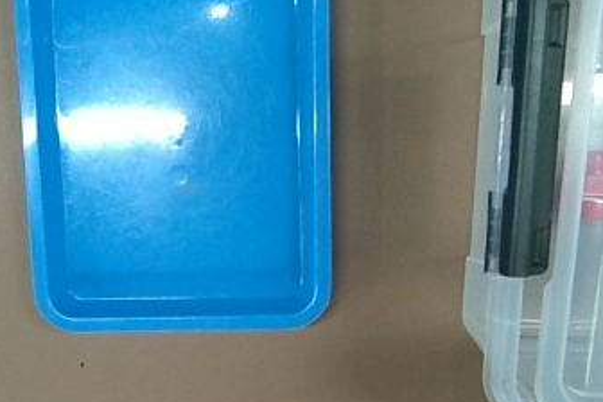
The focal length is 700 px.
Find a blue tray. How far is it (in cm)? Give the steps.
Pixel: (174, 49)
Edge pixels: (24, 137), (328, 128)
Size in pixels = √((328 - 24)² + (137 - 128)²) = 304 px
Actual size ≈ 26.2 cm
Distance = focal length × actual size / size in pixels = 700 × 26.2 / 304 = 60.3 cm
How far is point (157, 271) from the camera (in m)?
0.641
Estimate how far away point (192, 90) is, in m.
0.612
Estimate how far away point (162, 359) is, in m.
0.654
